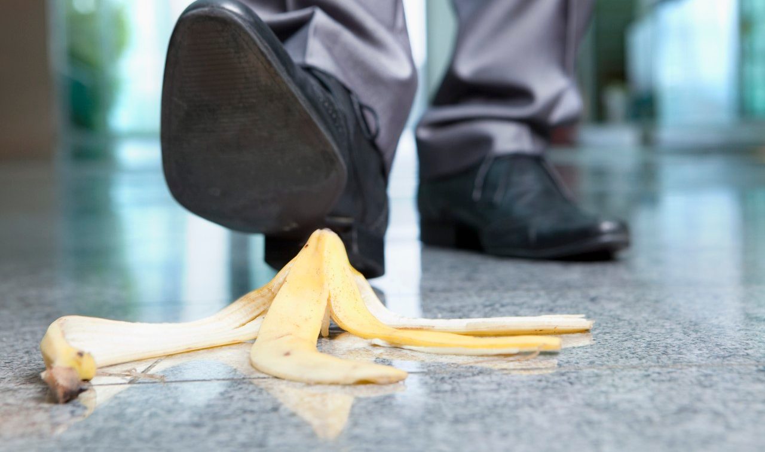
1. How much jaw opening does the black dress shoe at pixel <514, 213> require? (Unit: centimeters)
9.2 centimeters
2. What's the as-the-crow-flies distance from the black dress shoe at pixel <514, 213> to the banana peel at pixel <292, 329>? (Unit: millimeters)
440 millimeters
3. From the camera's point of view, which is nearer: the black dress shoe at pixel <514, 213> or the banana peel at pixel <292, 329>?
the banana peel
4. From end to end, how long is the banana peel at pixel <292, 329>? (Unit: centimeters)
31.1 centimeters
